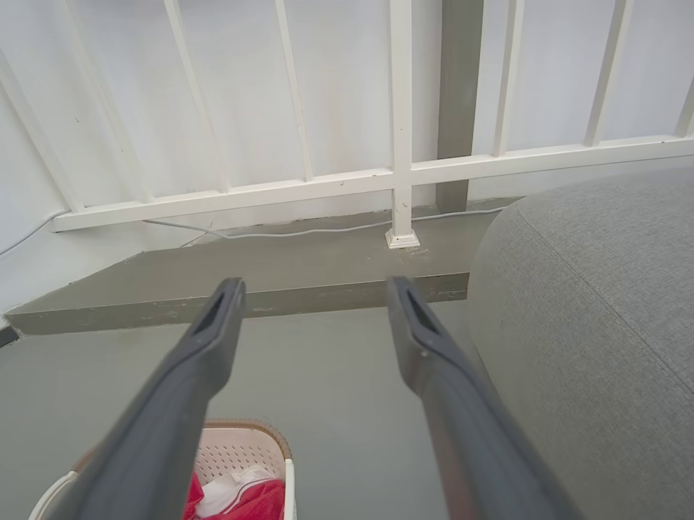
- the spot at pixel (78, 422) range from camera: 60.1 centimeters
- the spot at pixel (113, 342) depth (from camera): 77.4 centimeters
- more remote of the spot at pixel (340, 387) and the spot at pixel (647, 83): the spot at pixel (647, 83)
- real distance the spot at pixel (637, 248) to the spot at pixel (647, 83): 64.2 centimeters
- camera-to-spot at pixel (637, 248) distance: 34.3 centimeters
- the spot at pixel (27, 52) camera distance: 65.1 centimeters
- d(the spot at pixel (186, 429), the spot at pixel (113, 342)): 89.4 centimeters
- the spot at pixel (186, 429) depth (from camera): 6.6 centimeters
